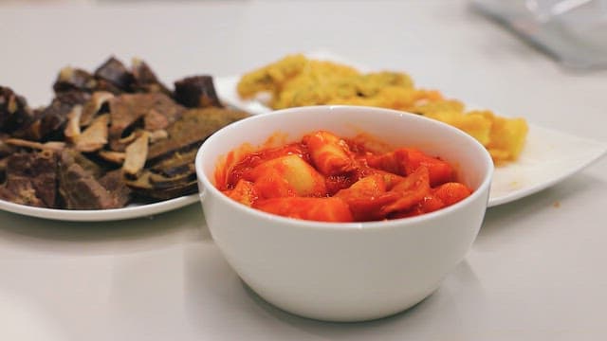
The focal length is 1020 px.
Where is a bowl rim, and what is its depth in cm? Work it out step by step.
Pixel: (340, 224)
Opposite edges: (197, 170), (490, 179)
Span in pixels = √((490 − 197)² + (179 − 170)²) = 293 px
True span ≈ 14.1 cm
Depth = focal length × true span ÷ span in pixels = 1020 × 14.1 ÷ 293 = 49.1 cm
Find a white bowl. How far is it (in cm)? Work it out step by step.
Pixel: (346, 248)
Opposite edges: (210, 228), (483, 214)
Span in pixels = √((483 − 210)² + (228 − 214)²) = 273 px
True span ≈ 12.9 cm
Depth = focal length × true span ÷ span in pixels = 1020 × 12.9 ÷ 273 = 48.2 cm
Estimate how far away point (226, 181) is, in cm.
55.5
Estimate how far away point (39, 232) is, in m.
0.593
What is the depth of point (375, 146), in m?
0.588
